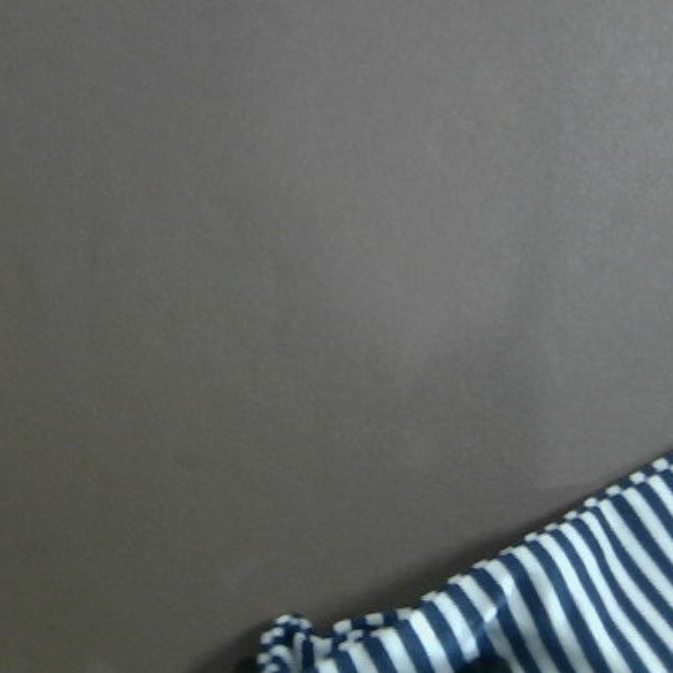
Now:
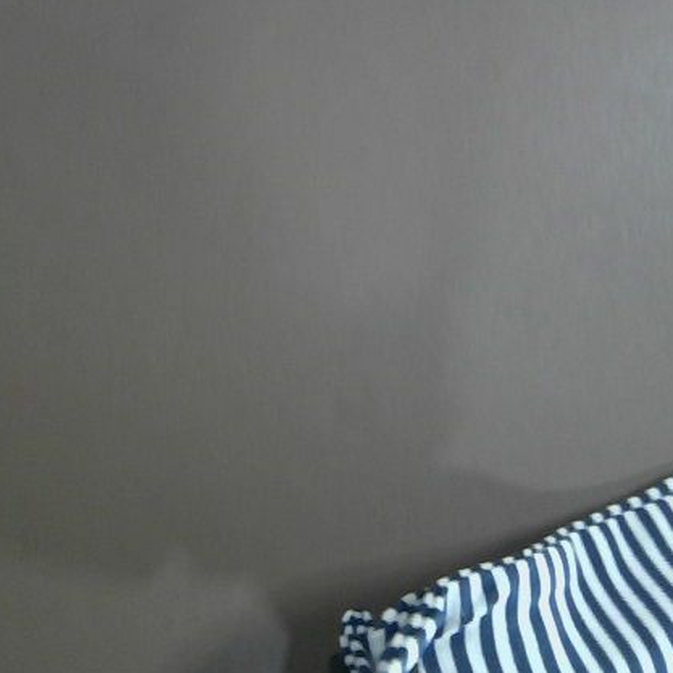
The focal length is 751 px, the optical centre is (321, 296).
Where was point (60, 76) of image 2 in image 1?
out of view
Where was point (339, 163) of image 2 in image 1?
out of view
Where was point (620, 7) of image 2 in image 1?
out of view
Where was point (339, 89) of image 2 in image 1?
out of view
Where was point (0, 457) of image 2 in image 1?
[66, 170]
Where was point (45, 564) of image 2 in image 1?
[116, 290]
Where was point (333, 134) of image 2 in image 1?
out of view
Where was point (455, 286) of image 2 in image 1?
[577, 12]
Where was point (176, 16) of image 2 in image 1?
out of view
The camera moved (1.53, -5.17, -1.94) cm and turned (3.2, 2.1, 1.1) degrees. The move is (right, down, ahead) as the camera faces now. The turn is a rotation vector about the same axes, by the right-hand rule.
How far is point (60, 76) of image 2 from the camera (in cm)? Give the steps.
Match in image 1: out of view, so can't triangulate
Depth ≈ 17.7 cm
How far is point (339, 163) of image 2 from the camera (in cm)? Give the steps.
Match in image 1: out of view, so can't triangulate
Depth ≈ 18.8 cm
